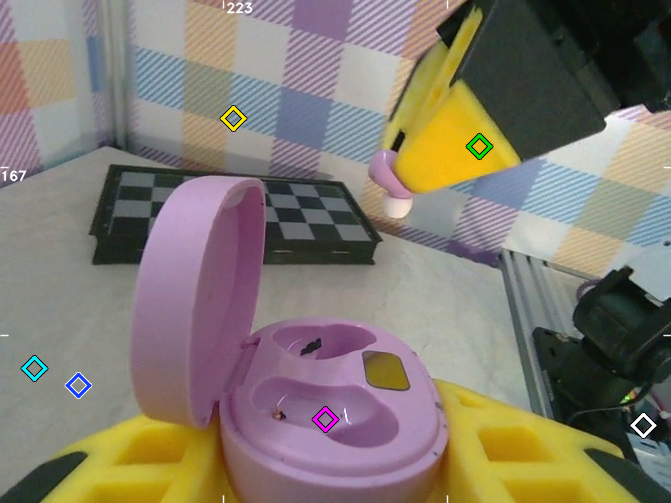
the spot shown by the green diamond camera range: 13.5 cm
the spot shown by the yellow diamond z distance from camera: 72.4 cm
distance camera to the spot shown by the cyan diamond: 34.3 cm
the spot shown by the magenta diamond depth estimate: 6.9 cm
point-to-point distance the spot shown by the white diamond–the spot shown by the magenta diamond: 53.4 cm
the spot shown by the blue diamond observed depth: 33.9 cm
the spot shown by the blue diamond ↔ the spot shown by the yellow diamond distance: 52.0 cm
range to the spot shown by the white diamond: 44.5 cm
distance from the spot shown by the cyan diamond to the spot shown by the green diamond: 38.8 cm
